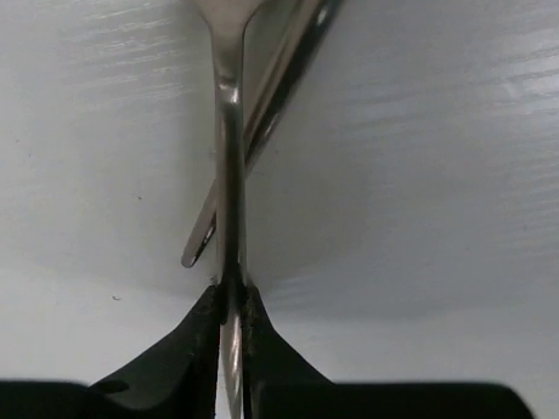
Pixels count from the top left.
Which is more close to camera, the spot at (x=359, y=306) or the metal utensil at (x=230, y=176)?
the metal utensil at (x=230, y=176)

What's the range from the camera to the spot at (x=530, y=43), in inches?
3.8 inches

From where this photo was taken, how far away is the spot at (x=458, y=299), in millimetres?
143 millimetres

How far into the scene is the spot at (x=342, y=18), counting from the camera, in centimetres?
9.4 centimetres

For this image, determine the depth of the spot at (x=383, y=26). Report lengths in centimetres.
9.4 centimetres

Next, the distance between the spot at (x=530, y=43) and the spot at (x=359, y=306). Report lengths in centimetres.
8.3 centimetres

